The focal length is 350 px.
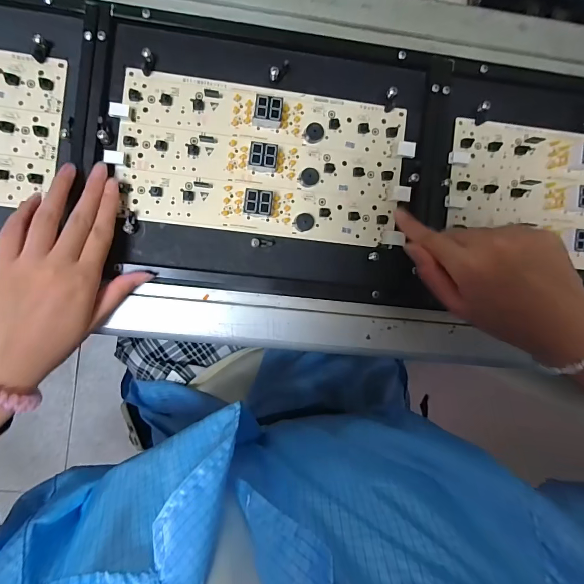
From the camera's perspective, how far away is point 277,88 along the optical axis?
0.998 ft

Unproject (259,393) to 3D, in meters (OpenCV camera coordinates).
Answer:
(-0.042, 0.119, 0.437)

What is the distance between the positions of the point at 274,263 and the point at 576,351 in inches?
8.64

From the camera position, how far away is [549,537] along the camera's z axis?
22.6 centimetres

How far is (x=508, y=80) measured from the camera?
0.333 meters

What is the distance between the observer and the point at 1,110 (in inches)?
10.34

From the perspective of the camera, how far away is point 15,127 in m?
0.265

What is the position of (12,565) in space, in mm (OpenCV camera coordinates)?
(-187, 180, 238)

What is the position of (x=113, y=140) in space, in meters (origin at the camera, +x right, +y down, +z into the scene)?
(-0.158, -0.134, 0.283)

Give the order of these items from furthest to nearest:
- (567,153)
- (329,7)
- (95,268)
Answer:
(567,153) > (329,7) > (95,268)

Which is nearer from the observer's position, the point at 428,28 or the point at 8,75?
the point at 8,75

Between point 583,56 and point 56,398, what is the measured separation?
1286 millimetres

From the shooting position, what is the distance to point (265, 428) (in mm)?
376

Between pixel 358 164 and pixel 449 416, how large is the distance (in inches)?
16.00

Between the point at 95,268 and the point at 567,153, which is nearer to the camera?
the point at 95,268

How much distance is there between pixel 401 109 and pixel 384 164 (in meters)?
0.055

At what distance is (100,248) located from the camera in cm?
26.0

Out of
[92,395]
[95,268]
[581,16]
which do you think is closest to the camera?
[95,268]

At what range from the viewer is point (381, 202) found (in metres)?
0.333

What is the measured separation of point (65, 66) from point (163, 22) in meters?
0.094

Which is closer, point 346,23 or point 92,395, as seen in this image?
point 346,23

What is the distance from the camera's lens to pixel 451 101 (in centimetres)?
32.8
